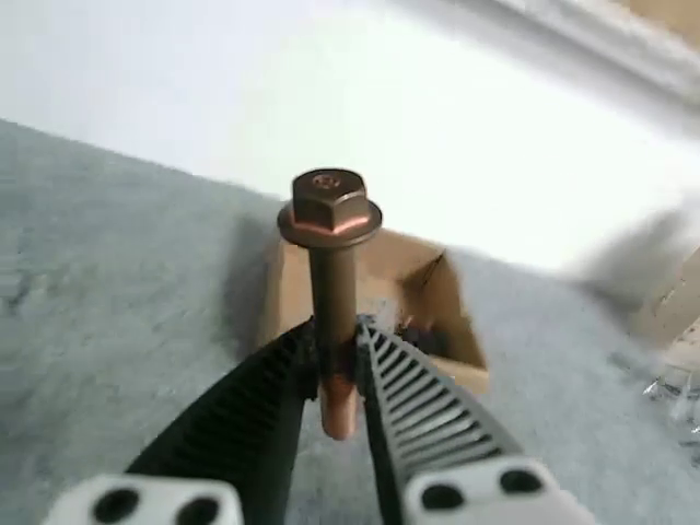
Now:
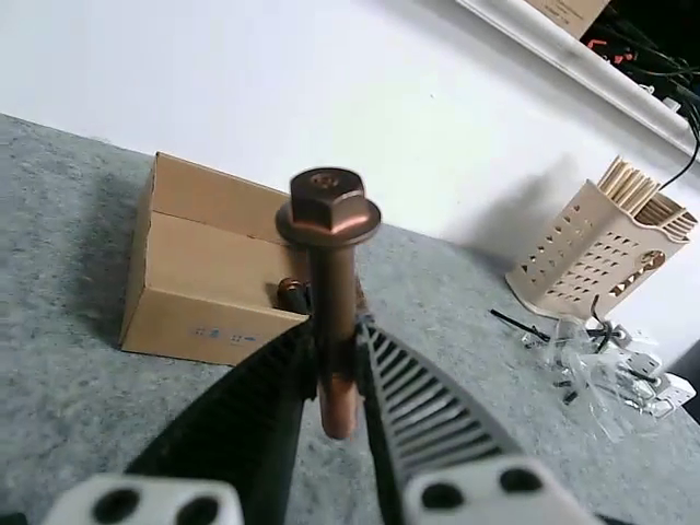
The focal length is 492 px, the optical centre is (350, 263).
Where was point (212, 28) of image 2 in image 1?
[339, 87]
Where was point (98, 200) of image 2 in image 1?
[238, 240]
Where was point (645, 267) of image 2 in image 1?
out of view
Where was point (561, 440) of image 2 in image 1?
[686, 503]
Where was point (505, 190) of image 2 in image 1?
[630, 228]
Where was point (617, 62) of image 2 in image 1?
out of view
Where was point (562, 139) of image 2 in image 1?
[697, 175]
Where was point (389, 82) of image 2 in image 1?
[504, 125]
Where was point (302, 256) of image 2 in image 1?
[412, 293]
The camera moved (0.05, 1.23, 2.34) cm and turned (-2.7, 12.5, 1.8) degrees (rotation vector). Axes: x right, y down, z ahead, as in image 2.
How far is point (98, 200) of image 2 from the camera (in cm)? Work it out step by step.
Same point in image 1: (238, 240)
Lens distortion: small
Corrected for the turn = (238, 240) rotated by (2.7, -12.5, -1.8) degrees = (115, 219)
Shift in y = 219 - 200 = 19 px
Pixels from centre = 219 - 263 = -44 px
Depth = (focal length · move down - pixels from centre · move ahead) / shift = (492 · 1.23 - (-44) · 2.34) / 19 = (605.16 - (-102.96)) / 19 = 708.12 / 19 = 37.3 cm
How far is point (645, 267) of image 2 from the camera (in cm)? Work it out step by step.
Same point in image 1: out of view, so can't triangulate
Depth by eye ≈ 69.7 cm
